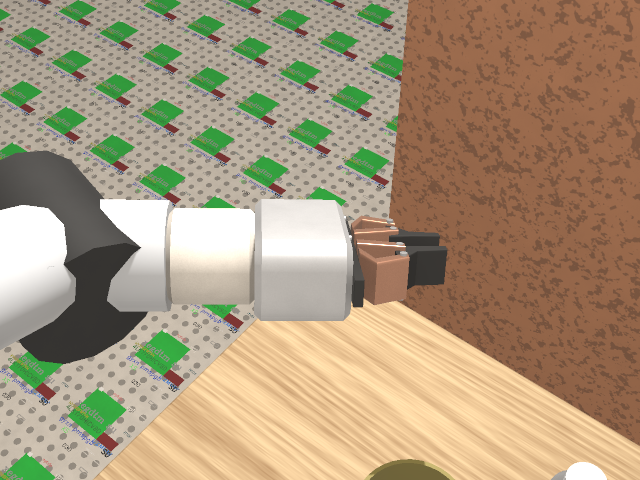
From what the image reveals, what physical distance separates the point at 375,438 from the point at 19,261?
0.406 m

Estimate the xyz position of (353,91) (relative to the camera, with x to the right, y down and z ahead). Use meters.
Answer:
(0.100, -0.444, 2.535)

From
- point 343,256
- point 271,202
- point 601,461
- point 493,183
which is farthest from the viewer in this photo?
point 493,183

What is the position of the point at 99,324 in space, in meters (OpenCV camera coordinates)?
(-0.133, 0.051, 0.513)

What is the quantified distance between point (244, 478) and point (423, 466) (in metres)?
0.170

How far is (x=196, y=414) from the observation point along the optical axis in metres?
0.753

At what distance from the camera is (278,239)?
493 mm

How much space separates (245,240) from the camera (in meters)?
0.505

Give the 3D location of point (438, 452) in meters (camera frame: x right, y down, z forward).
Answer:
(0.102, 0.183, 0.728)

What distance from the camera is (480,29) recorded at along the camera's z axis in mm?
753

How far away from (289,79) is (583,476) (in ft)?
6.842

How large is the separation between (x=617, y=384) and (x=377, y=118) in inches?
63.59

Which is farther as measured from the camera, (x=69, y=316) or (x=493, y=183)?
(x=493, y=183)

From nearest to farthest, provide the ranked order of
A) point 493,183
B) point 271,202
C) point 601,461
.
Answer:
point 271,202 < point 601,461 < point 493,183

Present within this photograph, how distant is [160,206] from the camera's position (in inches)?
20.21

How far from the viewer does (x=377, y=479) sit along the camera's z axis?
62.5cm

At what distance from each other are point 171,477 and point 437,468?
0.234 metres

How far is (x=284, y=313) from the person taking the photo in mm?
496

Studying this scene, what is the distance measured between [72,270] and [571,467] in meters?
0.384

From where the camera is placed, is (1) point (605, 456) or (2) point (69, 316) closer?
(2) point (69, 316)

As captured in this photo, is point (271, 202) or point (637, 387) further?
point (637, 387)

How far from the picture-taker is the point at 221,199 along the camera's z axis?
224.0 cm

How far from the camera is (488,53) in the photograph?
0.764 meters
